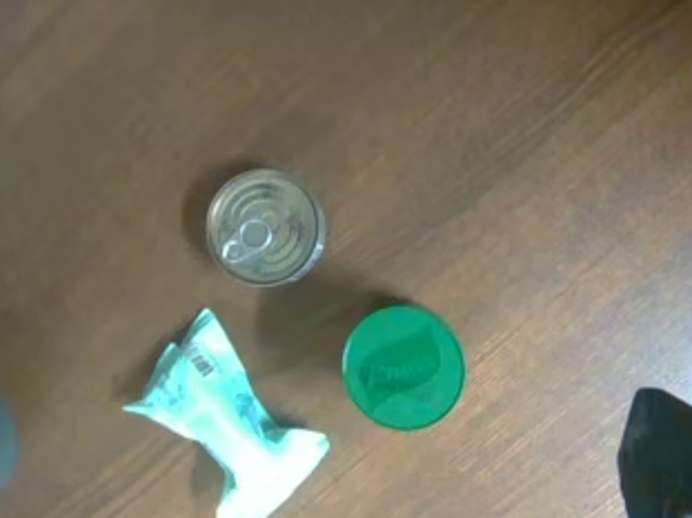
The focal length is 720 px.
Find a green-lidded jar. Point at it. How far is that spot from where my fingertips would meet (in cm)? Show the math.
Where the fingertips would meet: at (258, 424), depth ~ 9.5 cm
Green-lidded jar: at (403, 361), depth ~ 38.8 cm
Ahead = object depth - fingertip depth = 38.8 - 9.5 = 29.3 cm
Right of the fingertips ~ 7.7 cm
Down from the fingertips ~ 7.4 cm
Straight-line distance = sqrt(ahead**2 + right**2 + down**2) = sqrt(29.3**2 + 7.7**2 + 7.4**2) = 31.2 cm
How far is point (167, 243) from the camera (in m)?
0.515
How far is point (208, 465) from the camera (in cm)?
48.2
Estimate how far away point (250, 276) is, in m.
0.469
